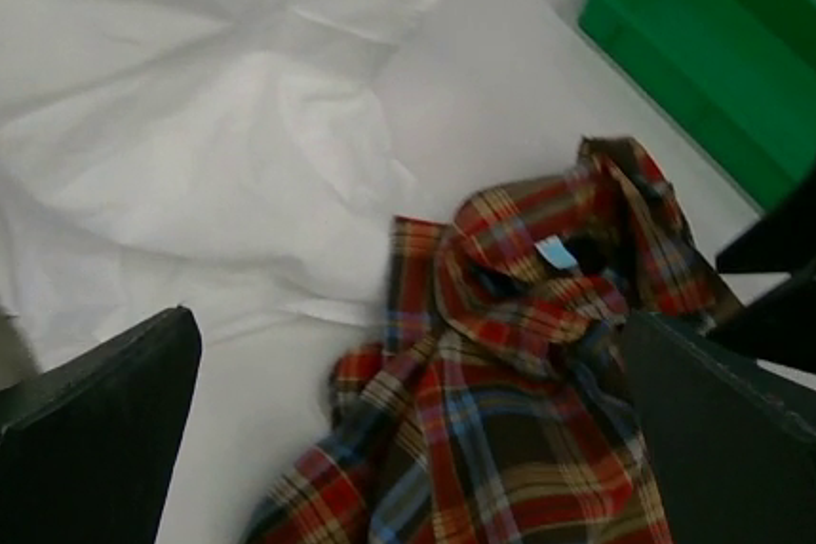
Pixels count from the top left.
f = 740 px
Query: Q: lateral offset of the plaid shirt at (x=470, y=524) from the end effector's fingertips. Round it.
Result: Around 3 centimeters to the right.
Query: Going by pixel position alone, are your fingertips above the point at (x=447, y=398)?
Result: Yes.
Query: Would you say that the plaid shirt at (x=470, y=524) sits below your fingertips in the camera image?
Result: Yes.
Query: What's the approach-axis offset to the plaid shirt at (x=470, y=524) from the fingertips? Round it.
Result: The plaid shirt at (x=470, y=524) is 7 centimeters ahead.
